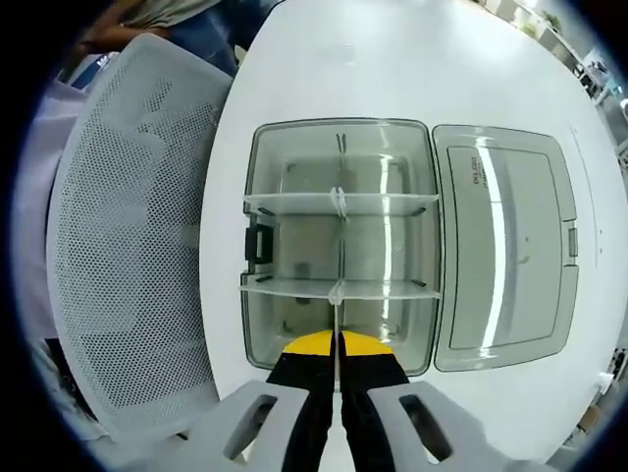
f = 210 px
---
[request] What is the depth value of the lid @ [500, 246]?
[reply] It's 10.0 cm away.
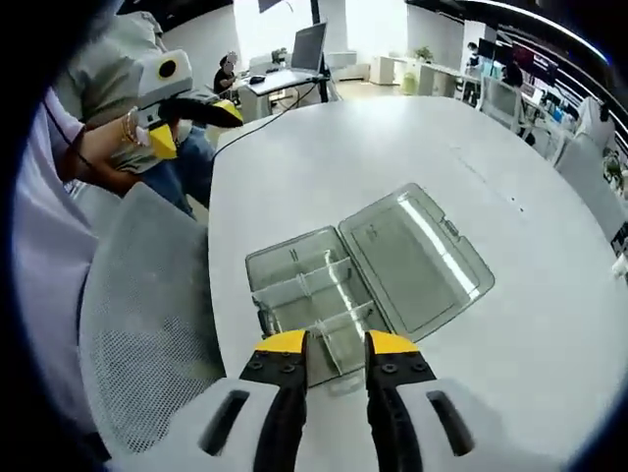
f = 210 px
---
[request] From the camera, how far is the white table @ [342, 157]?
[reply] 42.5 cm or so.
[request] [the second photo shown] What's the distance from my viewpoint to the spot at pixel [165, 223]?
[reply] It's roughly 25.3 cm from the lens.
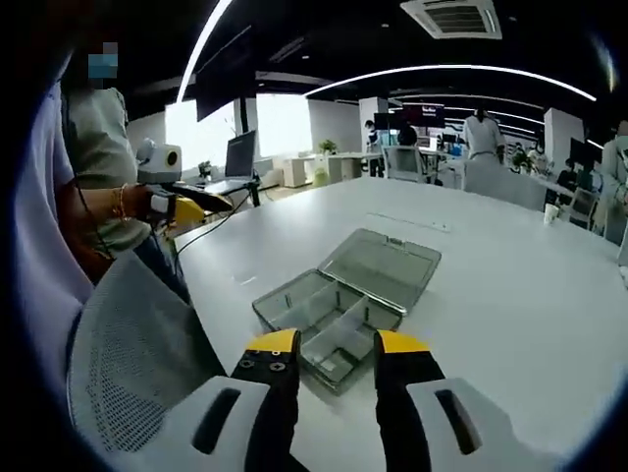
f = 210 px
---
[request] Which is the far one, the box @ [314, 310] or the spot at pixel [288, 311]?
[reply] The box @ [314, 310], it's more distant.
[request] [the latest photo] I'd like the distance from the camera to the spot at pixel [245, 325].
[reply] Approximately 27.5 cm.
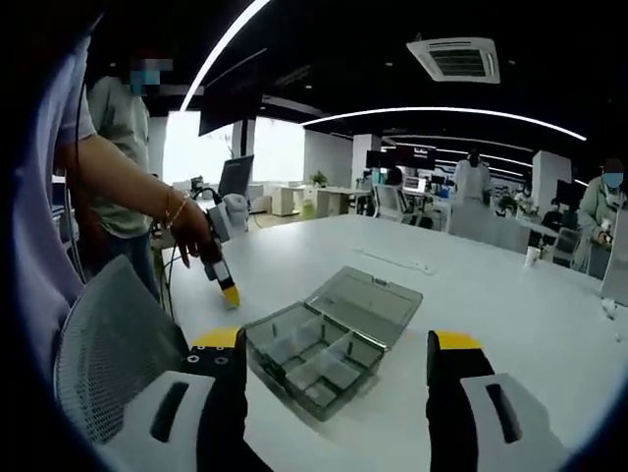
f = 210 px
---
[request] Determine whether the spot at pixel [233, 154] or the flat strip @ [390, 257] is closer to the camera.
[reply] The flat strip @ [390, 257] is closest.
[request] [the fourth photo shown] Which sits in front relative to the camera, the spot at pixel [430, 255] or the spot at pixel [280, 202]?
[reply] The spot at pixel [430, 255] is closer.
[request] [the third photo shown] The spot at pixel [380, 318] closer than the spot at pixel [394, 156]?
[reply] yes
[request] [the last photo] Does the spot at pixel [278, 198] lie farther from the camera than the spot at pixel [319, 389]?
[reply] yes
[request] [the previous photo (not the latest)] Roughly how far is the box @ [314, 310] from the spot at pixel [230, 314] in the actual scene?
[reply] Around 15.0 cm.
